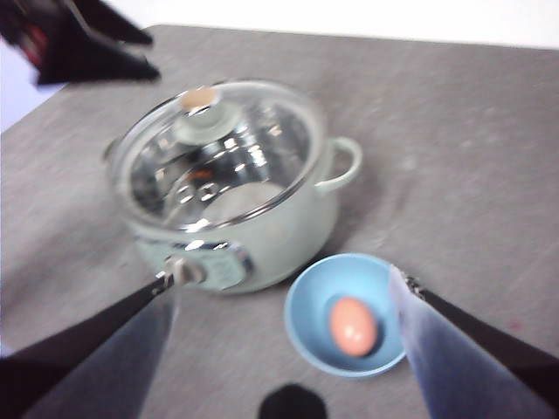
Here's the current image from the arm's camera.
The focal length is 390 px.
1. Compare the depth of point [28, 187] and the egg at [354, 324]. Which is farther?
point [28, 187]
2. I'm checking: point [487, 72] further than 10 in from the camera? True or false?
true
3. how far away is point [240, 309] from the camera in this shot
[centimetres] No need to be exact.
approximately 44 cm
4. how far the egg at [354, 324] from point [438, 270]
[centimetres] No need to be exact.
approximately 13 cm
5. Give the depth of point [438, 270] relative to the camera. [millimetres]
approximately 432 mm
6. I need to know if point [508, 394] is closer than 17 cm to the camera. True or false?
true
